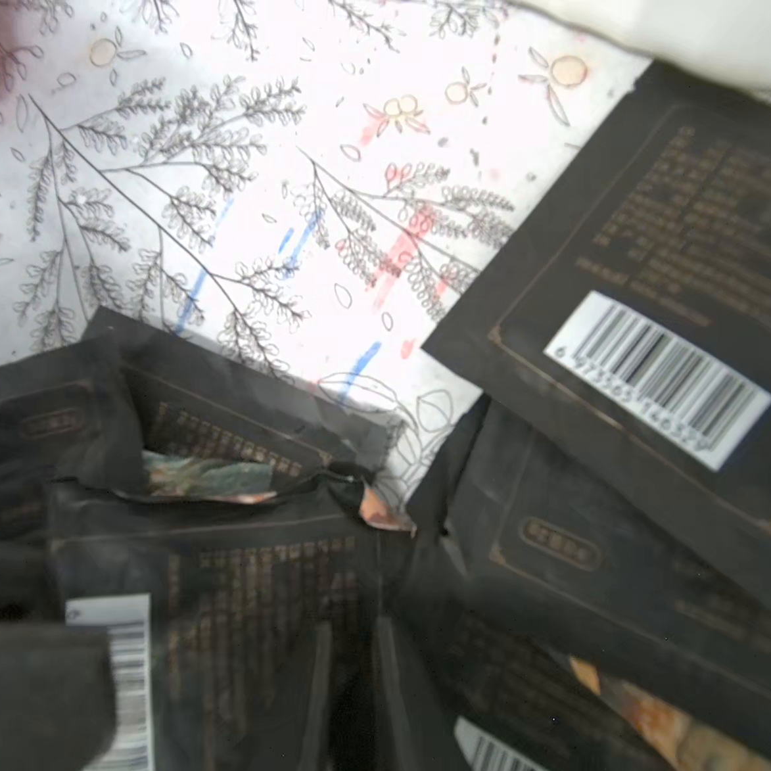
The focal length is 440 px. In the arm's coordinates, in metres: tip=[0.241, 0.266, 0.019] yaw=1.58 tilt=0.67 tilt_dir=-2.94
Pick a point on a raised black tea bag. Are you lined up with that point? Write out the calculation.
Raised black tea bag: at (246, 586)
Where the gripper would land if it went straight down: (355, 646)
Offset right in the image ≈ -0.023 m
Offset up in the image ≈ 0.011 m
Image right, in the arm's axes = (cos(yaw), sin(yaw)) = (cos(1.58), sin(1.58)) = (-0.009, 1.000)
Image up, in the arm's axes = (-sin(yaw), cos(yaw)) = (-1.000, -0.009)
Move = offset right * image right + offset up * image up = -0.023 * (-0.009, 1.000) + 0.011 * (-1.000, -0.009) = (-0.011, -0.023) m
New position = tip + move = (0.241, 0.266) + (-0.011, -0.023) = (0.230, 0.243) m
Distance to move = sqrt((-0.011)^2 + (-0.023)^2) = 0.025 m
Lined up (within 0.02 m)? 0.025 >= 0.02, so no
